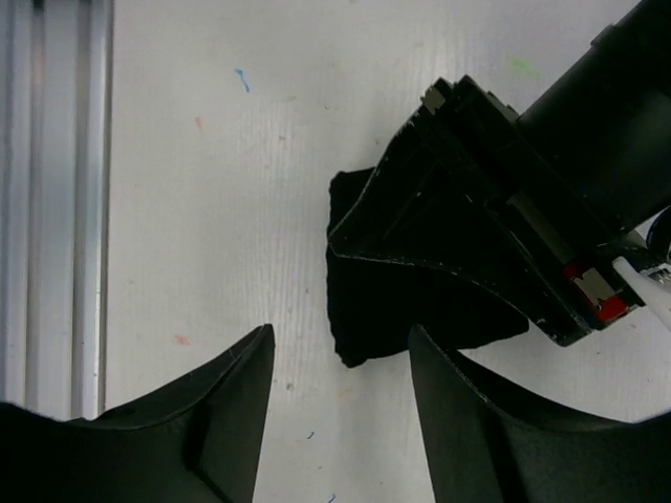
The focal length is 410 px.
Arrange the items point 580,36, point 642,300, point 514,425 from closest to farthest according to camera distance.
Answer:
point 514,425
point 642,300
point 580,36

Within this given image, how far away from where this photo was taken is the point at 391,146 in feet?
0.566

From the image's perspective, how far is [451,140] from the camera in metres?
0.142

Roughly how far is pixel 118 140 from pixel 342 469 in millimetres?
237

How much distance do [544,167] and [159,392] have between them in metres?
0.121

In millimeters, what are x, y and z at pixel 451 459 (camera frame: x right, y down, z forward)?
(24, 46, 93)

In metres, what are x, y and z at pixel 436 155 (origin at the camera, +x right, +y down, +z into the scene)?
(0.033, -0.037, 0.148)

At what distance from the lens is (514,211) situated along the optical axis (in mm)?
134

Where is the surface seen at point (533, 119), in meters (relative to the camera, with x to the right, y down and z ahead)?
(0.063, -0.046, 0.136)

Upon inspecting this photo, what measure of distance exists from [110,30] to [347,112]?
15.4 cm

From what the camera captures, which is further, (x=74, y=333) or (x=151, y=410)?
(x=74, y=333)

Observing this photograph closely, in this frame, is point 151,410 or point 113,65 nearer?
point 151,410

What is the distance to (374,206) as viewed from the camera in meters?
0.187

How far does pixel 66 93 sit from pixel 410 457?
298mm

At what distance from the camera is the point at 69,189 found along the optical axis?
0.247 meters

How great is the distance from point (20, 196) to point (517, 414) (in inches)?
11.57

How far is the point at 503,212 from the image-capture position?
13.6 centimetres

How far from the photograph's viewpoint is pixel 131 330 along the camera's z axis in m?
0.248

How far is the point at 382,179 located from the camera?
0.181 metres

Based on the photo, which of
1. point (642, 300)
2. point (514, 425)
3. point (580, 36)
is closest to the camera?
point (514, 425)

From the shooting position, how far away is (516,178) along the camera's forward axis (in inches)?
5.16

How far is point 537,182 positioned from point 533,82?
13.8 centimetres

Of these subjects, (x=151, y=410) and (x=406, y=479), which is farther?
(x=406, y=479)
